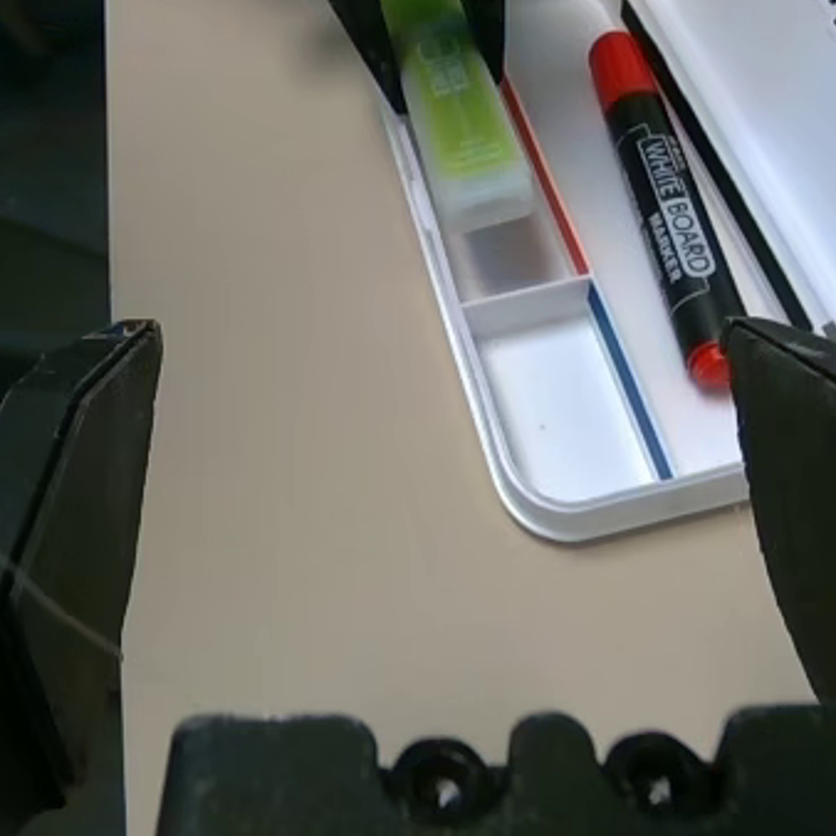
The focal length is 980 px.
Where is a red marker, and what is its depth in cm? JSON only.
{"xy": [661, 211], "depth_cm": 26.1}
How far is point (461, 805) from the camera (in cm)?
6.1
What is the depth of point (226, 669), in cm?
22.0
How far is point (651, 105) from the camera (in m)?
0.283
